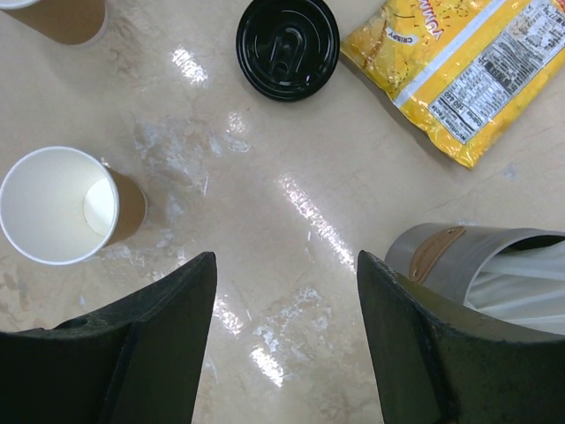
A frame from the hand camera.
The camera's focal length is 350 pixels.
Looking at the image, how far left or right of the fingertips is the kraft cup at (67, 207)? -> 8.3 inches left
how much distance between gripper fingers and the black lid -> around 9.6 inches
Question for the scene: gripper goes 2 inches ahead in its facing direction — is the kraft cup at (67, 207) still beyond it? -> yes
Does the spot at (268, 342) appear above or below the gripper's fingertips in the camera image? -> below
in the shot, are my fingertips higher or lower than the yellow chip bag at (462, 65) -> lower
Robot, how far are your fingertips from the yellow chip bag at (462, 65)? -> around 11.2 inches
